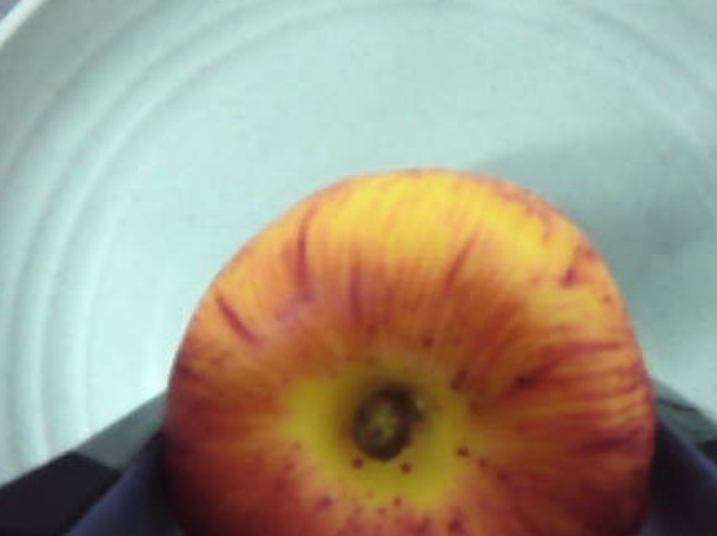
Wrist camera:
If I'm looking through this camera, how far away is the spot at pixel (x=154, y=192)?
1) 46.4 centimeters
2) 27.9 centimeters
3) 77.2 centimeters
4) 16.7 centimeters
4
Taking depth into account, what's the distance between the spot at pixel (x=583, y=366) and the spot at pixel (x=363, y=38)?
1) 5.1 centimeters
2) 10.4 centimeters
2
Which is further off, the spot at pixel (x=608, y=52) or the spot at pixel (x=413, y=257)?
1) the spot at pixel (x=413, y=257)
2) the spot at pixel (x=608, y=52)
2
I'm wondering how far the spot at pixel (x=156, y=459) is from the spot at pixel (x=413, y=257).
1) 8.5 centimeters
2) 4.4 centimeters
2
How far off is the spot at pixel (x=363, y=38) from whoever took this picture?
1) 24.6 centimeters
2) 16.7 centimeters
2
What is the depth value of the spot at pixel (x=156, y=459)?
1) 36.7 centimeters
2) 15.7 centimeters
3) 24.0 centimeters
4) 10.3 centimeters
4
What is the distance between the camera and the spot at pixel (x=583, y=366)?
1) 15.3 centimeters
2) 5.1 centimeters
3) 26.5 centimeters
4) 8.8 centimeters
4
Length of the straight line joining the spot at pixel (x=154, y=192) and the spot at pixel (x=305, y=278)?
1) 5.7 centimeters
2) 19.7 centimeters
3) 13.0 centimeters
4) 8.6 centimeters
4
